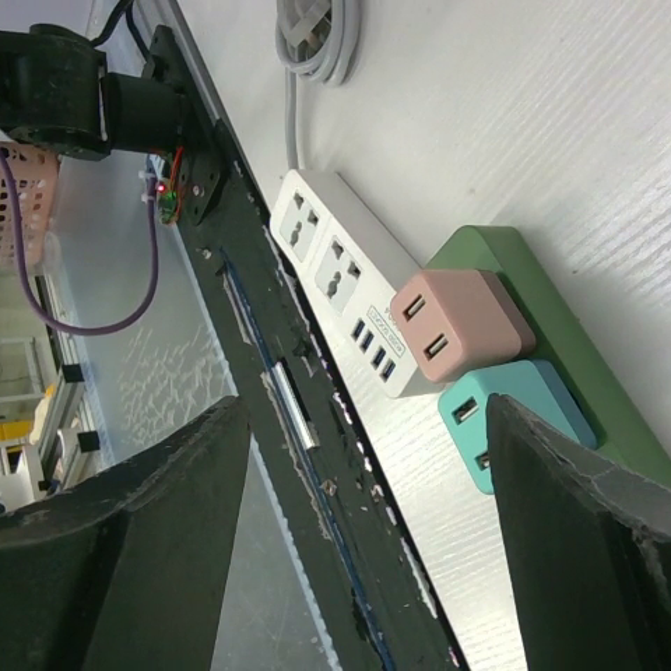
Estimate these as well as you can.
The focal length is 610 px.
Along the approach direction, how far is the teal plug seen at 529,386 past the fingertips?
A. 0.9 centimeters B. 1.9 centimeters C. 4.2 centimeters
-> C
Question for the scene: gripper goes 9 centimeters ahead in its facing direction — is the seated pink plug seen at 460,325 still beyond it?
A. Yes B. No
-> B
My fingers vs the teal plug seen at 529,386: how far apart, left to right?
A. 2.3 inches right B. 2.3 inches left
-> A
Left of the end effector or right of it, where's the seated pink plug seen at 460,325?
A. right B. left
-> A
